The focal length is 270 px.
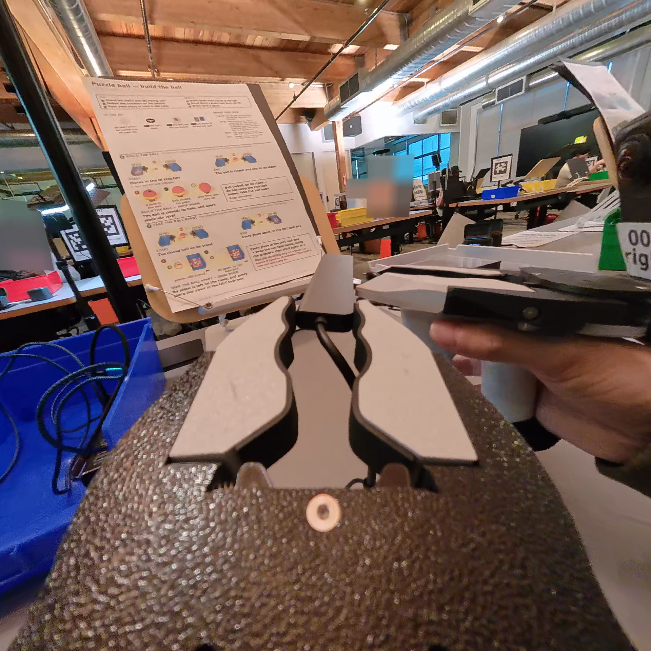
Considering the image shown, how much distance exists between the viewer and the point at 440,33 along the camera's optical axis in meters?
3.35

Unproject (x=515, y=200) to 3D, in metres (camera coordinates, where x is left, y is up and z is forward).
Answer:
(-1.854, 1.219, 2.664)

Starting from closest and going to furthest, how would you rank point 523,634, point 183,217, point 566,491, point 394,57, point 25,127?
1. point 523,634
2. point 566,491
3. point 183,217
4. point 394,57
5. point 25,127

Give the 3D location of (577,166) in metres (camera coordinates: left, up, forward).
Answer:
(-3.215, 2.029, 3.488)

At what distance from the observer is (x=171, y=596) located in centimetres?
4.0

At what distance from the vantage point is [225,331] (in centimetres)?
59.3

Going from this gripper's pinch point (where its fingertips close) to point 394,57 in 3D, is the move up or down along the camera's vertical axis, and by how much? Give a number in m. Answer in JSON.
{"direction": "up", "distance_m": 3.879}

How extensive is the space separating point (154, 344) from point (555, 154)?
4108 mm

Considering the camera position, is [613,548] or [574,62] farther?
[574,62]

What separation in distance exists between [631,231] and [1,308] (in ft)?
6.91

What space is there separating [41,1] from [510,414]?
4.76 meters

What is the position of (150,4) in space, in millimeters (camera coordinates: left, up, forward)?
(1934, 3551, 3022)

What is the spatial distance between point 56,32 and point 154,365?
4656 mm

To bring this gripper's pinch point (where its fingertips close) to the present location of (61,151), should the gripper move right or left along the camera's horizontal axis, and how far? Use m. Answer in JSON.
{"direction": "left", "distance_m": 0.592}

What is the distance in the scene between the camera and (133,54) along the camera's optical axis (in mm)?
3877

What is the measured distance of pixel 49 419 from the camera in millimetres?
380

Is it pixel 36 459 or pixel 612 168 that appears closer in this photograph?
pixel 36 459

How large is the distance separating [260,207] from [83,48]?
405.2cm

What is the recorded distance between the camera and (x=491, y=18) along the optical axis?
3.02 meters

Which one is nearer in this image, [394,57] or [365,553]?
[365,553]

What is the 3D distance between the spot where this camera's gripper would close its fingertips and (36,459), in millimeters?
407

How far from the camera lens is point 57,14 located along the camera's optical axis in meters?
2.29

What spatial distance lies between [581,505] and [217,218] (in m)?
0.55

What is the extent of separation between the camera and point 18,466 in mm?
309

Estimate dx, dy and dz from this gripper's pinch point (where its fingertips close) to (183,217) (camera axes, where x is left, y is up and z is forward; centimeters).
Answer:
(23.1, 16.6, 30.4)

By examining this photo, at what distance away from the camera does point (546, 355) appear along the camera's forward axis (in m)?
0.14

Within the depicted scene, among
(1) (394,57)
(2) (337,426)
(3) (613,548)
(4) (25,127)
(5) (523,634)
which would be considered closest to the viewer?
(5) (523,634)
